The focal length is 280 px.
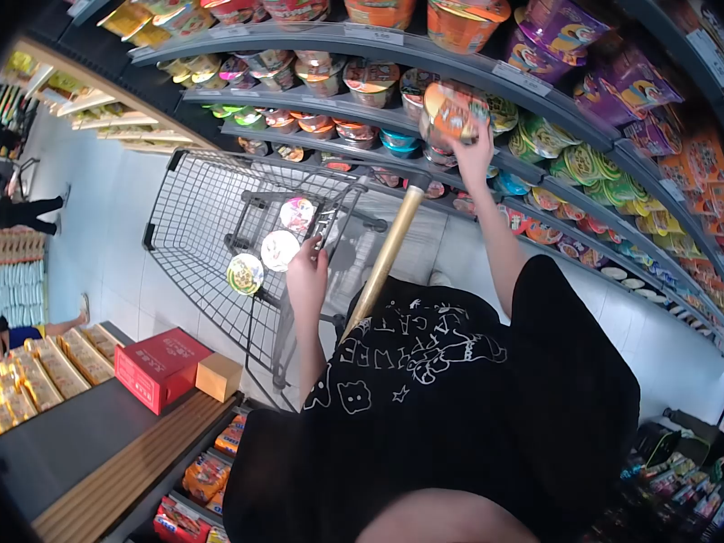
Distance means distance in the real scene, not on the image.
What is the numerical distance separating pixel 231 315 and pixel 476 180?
68.7cm

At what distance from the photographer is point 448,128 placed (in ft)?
1.440

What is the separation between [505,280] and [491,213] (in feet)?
0.383

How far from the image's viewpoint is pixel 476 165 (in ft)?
1.454

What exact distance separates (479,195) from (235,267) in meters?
0.787

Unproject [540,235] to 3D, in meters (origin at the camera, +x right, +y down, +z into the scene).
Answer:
(0.884, -0.184, 1.167)

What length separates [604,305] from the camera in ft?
4.623

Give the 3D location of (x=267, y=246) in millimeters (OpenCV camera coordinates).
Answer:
(-313, -83, 883)

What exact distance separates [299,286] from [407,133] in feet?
1.869

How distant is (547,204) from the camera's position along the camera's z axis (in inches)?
32.66

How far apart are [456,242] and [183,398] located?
64.74 inches

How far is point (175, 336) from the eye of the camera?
1.383 m

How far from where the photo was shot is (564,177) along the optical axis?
1.906 ft

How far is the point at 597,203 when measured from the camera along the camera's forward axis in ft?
1.980

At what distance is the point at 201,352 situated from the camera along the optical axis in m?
1.394

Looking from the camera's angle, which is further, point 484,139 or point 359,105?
point 359,105

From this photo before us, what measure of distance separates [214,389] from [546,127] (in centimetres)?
171.4

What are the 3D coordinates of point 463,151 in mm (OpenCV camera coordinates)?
(183, -218, 448)

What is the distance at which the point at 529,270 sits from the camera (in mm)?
310
